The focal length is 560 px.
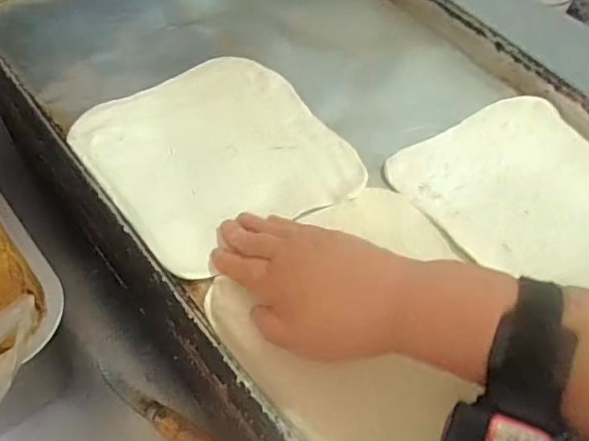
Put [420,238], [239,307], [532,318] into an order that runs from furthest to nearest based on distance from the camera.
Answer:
1. [420,238]
2. [239,307]
3. [532,318]

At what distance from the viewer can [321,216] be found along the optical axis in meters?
0.437

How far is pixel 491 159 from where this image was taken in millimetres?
494

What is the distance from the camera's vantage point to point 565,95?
1.733 feet

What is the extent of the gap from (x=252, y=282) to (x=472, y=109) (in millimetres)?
292

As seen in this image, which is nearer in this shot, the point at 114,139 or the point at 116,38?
the point at 114,139

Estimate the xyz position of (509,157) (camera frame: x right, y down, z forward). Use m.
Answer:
(0.184, -0.054, 0.500)

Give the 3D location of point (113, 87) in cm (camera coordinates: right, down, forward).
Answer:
(-16.9, -12.3, 51.2)

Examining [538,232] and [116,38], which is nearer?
[538,232]

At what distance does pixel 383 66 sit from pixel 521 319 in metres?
0.343

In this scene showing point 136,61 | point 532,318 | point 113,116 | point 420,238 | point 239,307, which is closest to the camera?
point 532,318

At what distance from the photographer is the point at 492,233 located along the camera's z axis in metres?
0.444

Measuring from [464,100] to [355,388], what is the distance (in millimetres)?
314

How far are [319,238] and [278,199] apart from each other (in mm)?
90

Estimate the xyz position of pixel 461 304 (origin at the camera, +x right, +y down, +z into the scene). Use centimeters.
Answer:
(8.7, 4.5, 30.0)

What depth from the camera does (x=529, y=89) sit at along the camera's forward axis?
1.800 ft

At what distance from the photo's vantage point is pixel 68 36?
0.531 m

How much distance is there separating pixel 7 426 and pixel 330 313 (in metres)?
0.353

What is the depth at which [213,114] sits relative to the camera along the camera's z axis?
48.5 centimetres

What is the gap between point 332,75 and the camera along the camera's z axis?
0.563 metres

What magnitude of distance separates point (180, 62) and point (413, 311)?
35.6 centimetres

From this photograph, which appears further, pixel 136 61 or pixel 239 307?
pixel 136 61

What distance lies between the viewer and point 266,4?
596 millimetres
